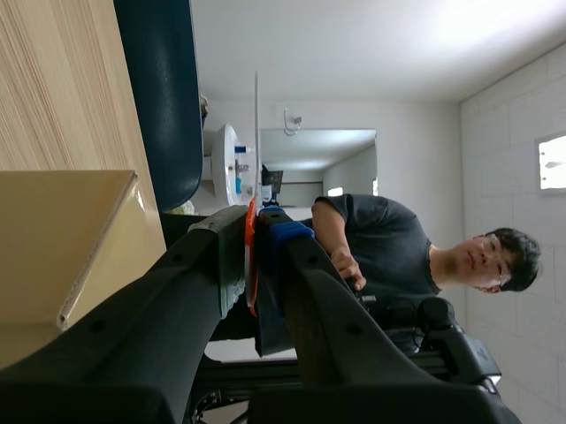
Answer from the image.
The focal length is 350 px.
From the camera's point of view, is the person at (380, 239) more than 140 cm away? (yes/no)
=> no
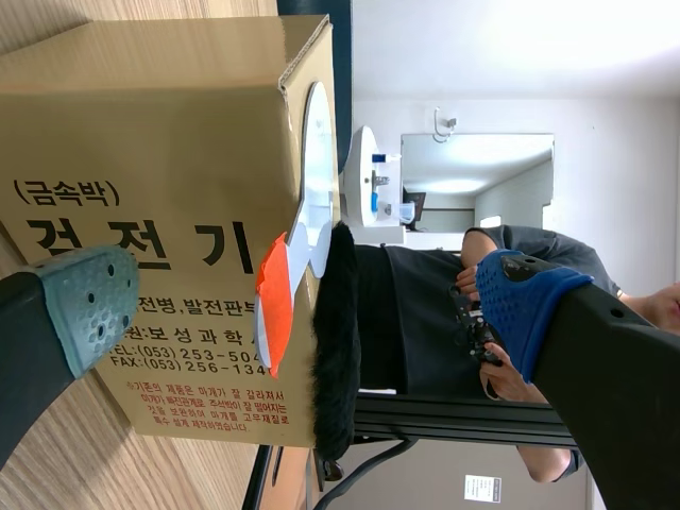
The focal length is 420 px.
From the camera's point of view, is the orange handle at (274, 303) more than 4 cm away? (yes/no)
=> yes
